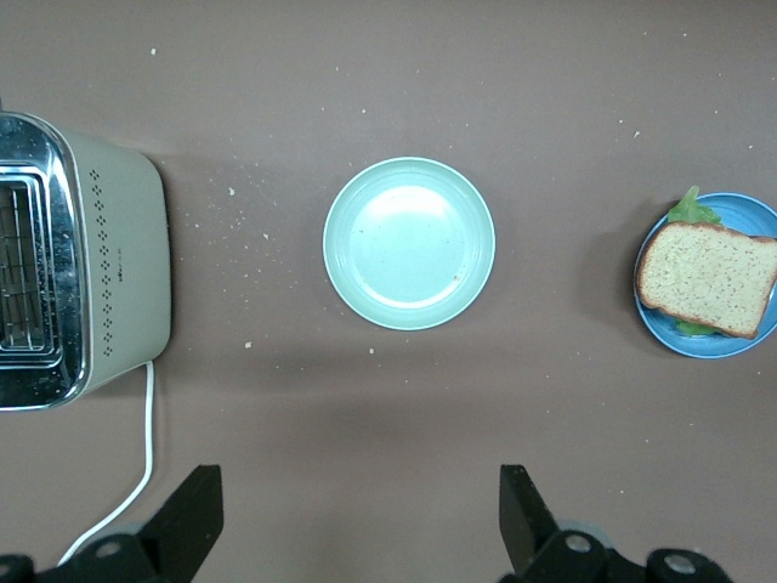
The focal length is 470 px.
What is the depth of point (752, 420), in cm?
59.7
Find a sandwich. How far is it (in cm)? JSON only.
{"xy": [708, 273], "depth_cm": 51.0}
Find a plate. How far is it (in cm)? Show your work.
Position in the image: (408, 230)
Edges: (323, 244), (494, 244)
Apparent span = 494 - 323 = 171 px
Actual span ≈ 19.8 cm
Distance from the camera = focal length * actual span / apparent span = 470 * 19.8 / 171 = 54.4 cm
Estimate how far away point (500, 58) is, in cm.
53.9
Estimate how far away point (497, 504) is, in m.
0.60
